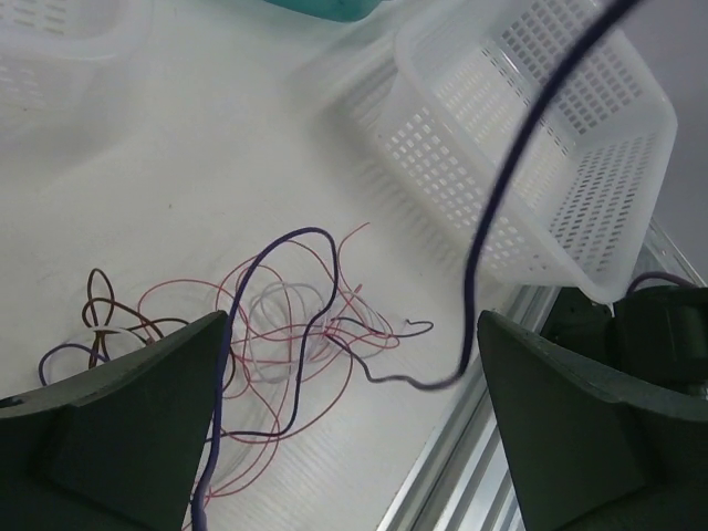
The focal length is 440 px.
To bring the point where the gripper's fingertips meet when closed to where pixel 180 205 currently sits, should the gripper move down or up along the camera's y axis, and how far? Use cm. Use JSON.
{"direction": "up", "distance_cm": 6.8}

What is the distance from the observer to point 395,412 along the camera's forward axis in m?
0.33

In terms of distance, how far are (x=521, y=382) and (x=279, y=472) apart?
221 millimetres

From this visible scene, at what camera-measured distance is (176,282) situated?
0.934ft

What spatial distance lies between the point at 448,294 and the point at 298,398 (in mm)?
171

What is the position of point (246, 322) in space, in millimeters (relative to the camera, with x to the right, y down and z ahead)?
(-66, 31, 299)

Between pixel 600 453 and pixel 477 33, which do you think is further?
pixel 477 33

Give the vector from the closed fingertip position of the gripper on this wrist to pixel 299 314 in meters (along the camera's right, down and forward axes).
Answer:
(-0.030, 0.010, 0.169)

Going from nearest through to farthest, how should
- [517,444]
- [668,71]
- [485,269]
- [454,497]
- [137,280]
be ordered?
[517,444]
[137,280]
[454,497]
[485,269]
[668,71]

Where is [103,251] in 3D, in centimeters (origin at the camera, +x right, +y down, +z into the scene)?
(-14.9, -1.7, 27.0)

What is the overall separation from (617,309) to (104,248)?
1.292 ft

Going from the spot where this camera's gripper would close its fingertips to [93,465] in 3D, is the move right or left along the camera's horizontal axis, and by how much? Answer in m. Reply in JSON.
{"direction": "left", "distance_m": 0.039}

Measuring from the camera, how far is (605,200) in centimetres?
43.9

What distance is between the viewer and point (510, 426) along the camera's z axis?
112 mm

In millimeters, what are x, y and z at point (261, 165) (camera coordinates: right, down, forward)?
(-63, -89, 338)

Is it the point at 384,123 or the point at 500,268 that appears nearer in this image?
the point at 384,123

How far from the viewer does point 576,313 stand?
0.44 metres

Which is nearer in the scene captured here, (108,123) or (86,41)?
(86,41)

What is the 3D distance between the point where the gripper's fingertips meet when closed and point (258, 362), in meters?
0.16

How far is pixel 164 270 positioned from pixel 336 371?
139 millimetres

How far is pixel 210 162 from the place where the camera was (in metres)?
0.32

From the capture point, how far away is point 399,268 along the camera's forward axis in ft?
1.22

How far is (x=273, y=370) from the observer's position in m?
0.30

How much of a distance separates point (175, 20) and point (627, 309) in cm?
43.3

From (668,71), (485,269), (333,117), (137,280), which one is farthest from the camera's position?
(668,71)

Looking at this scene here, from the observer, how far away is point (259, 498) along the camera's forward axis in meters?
0.27

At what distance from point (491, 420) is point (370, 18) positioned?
418 millimetres
